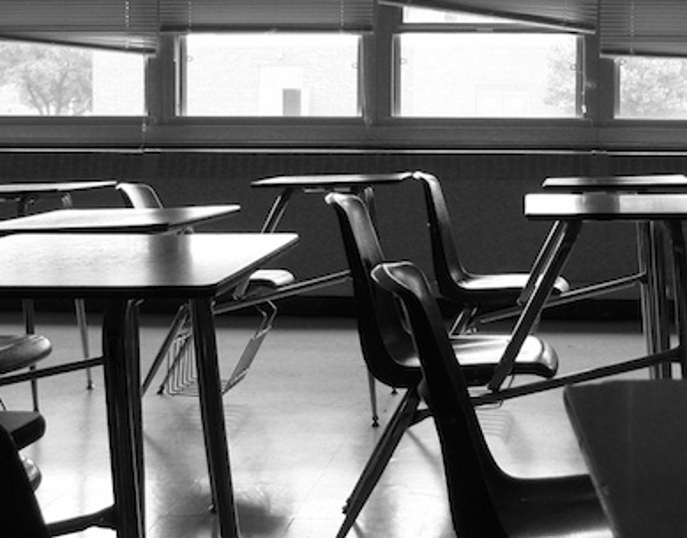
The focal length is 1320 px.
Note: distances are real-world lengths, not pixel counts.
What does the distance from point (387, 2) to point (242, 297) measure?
3.01 m

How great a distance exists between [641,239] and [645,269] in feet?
0.55

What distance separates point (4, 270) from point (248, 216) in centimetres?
497

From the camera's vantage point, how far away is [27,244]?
2.69 meters

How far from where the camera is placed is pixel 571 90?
7120 mm

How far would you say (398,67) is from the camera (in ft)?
23.8

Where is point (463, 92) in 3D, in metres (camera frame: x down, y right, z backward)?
(-0.97, 0.66, -7.20)

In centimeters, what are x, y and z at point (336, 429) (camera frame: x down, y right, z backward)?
(52, -2, -432)

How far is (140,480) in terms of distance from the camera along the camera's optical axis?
2.69 m

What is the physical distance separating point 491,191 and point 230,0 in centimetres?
179

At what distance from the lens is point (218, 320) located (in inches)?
274

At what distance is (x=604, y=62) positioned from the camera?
705cm

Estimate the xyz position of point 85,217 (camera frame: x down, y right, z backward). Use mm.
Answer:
(-138, -687, -3573)

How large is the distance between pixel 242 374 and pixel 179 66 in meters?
3.09

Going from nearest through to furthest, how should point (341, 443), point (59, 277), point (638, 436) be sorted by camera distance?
point (638, 436)
point (59, 277)
point (341, 443)

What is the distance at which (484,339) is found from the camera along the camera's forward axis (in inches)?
135

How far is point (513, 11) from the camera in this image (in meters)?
7.03

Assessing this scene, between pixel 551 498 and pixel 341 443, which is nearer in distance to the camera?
pixel 551 498

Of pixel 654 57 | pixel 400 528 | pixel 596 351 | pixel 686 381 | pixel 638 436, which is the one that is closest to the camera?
pixel 638 436

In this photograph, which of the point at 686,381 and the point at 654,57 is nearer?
the point at 686,381

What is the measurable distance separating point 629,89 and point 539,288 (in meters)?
3.99

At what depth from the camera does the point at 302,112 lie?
24.1 ft

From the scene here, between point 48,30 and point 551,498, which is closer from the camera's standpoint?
point 551,498
